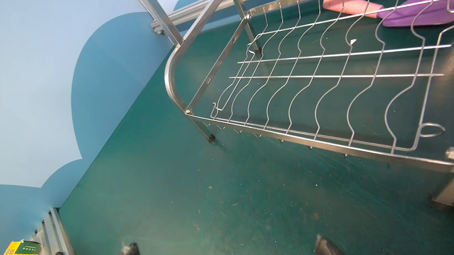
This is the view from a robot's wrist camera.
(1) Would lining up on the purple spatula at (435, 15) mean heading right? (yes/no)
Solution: yes
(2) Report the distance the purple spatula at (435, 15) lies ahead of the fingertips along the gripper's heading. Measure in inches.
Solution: Along the gripper's pointing direction, the purple spatula at (435, 15) lies ahead of the fingertips by 8.8 inches.
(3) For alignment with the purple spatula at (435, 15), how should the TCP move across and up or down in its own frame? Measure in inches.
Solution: In the gripper frame, pointing the fingers straight at the purple spatula at (435, 15) calls for a shift of 11.1 inches to the right and 4.8 inches up.
